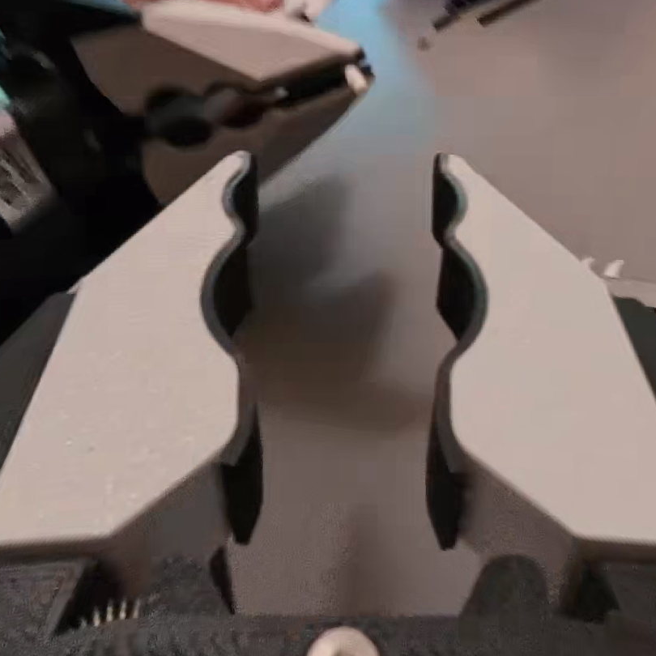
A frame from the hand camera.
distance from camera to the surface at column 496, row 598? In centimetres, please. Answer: About 6.2 cm.
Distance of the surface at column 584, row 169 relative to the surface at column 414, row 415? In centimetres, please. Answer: About 11.2 cm.
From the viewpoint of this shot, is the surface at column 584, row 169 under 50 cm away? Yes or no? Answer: Yes.
